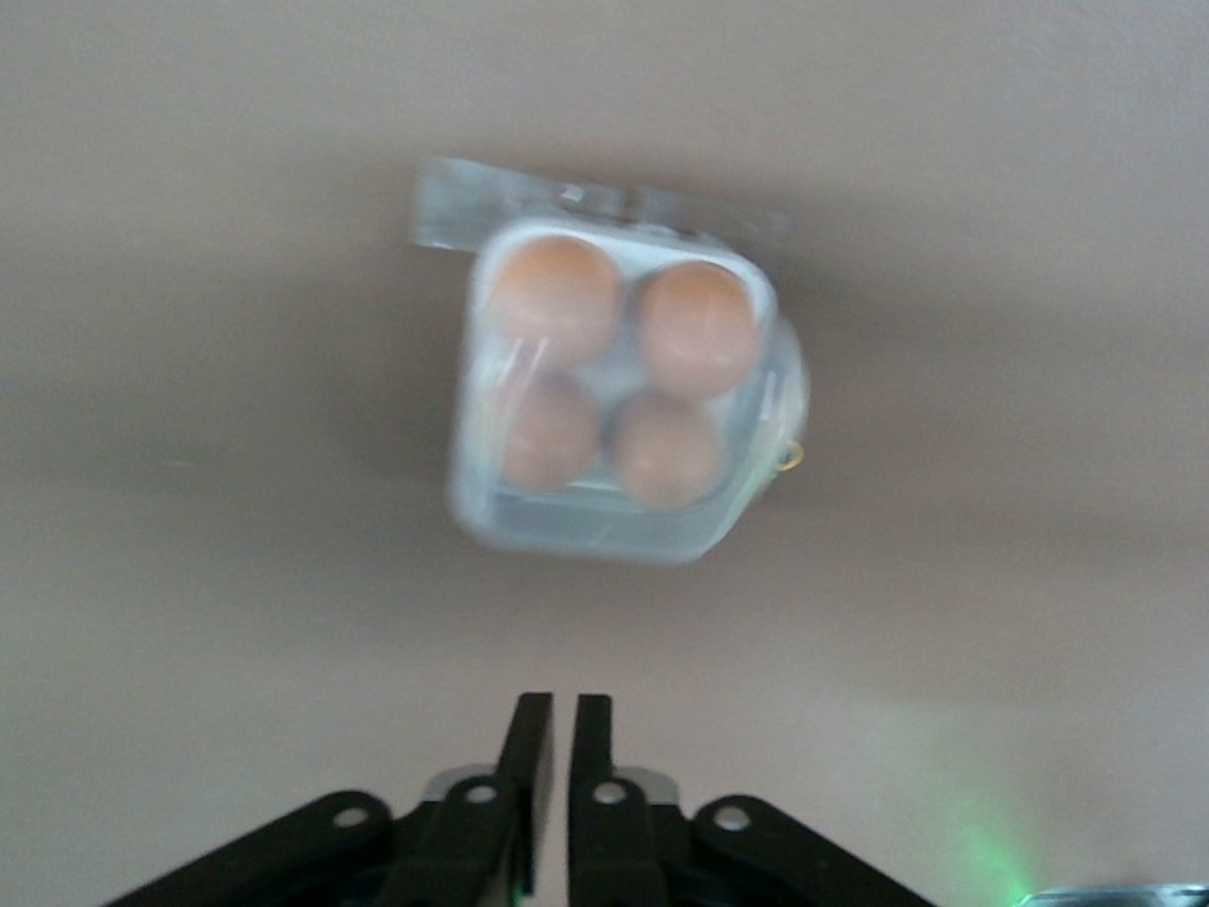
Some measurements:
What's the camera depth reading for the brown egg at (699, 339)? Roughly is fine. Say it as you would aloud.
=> Twenty-four centimetres
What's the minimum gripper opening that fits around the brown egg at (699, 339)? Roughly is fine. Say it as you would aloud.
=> Four centimetres
